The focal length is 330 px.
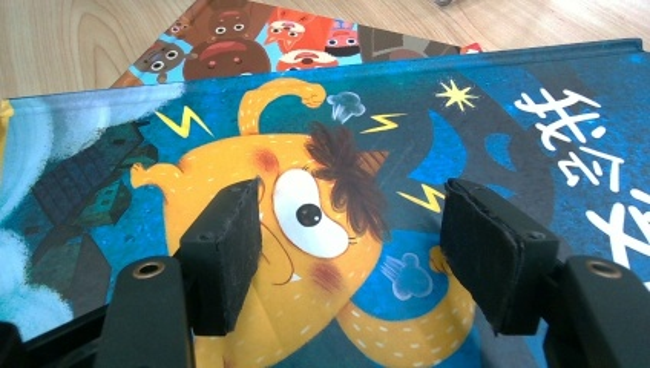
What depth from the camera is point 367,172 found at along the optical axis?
0.396 ft

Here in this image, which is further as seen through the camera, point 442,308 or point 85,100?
point 85,100

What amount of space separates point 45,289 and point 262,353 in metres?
0.070

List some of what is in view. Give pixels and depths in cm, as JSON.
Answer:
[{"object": "animal-cover book", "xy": [253, 29], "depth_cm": 17.8}, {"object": "blue book", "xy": [460, 115], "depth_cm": 13.5}]

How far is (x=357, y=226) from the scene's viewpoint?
0.110 m

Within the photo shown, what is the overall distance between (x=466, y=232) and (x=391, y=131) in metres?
0.060

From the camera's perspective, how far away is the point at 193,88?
144mm

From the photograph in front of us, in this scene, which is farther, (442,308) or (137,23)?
(137,23)

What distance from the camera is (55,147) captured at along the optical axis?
0.421ft

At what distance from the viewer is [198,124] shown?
0.133 metres

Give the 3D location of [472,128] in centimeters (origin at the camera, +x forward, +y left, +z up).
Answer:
(13.1, -5.9, 2.2)

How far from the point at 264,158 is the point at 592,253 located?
0.113 m

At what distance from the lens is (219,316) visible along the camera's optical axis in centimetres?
6.4

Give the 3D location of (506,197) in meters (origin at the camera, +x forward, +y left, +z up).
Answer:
(0.115, -0.063, -0.005)

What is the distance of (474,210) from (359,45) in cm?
12.2

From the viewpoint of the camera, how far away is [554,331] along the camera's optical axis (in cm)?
6.1

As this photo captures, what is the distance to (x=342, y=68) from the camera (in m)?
0.150

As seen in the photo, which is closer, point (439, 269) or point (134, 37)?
point (439, 269)
